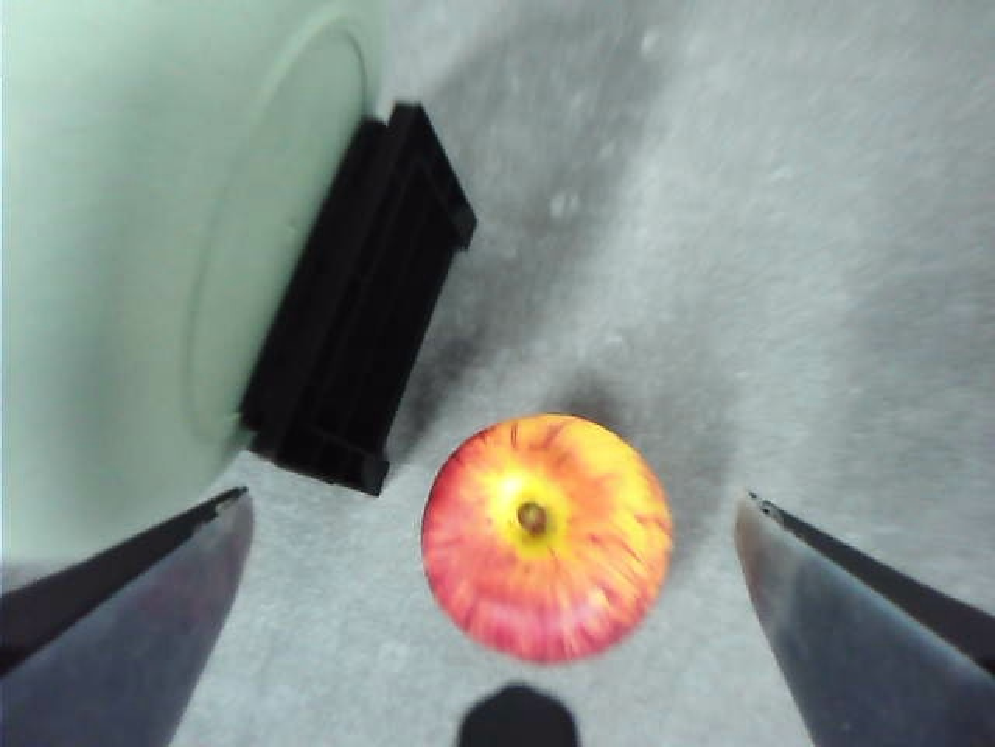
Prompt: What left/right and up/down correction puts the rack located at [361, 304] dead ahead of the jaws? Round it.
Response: 5 cm left, then 1 cm up

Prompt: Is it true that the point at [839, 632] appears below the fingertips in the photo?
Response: yes

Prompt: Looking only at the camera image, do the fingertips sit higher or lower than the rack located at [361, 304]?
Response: lower

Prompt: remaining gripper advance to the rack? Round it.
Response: 10 cm

